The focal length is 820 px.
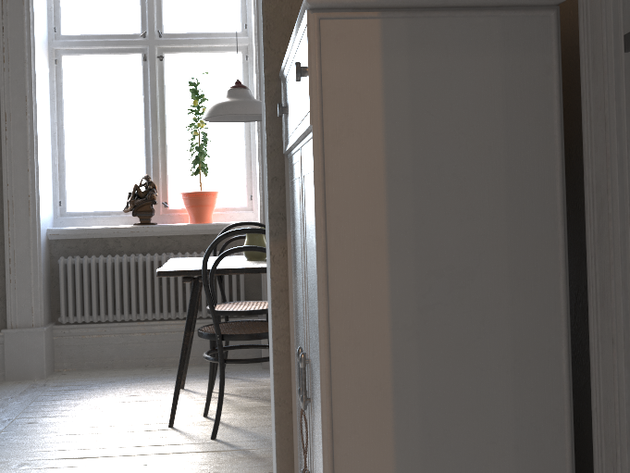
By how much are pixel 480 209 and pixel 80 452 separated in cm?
280

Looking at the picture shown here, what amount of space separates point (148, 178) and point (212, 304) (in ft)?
6.29

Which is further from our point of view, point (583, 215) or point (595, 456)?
point (583, 215)

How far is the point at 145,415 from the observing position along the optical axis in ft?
13.2

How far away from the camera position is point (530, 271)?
112 cm

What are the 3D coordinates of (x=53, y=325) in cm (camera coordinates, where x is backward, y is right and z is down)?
(-514, -165, 56)

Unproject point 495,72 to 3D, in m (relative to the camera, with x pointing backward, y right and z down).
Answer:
(-1.11, 0.24, -0.22)

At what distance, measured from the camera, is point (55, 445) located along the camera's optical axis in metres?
3.55

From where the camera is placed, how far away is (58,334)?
5188mm

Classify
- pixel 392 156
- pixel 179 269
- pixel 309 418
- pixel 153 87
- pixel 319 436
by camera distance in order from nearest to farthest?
pixel 392 156, pixel 319 436, pixel 309 418, pixel 179 269, pixel 153 87

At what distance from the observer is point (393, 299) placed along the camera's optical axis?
1105 millimetres

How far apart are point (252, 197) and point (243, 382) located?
133cm

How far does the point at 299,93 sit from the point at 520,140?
14.5 inches

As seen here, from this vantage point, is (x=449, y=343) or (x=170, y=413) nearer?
(x=449, y=343)

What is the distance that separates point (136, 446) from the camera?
3.51 m

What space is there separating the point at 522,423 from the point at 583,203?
354 mm

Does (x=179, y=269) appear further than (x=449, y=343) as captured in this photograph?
Yes

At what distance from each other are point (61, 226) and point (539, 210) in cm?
467

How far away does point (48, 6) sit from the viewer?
528 centimetres

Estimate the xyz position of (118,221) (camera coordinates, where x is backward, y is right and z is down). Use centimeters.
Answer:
(-538, -130, -10)

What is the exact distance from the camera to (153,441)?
3.59 meters

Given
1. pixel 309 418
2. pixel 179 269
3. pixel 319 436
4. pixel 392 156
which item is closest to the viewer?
pixel 392 156

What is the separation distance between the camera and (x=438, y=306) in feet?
3.65
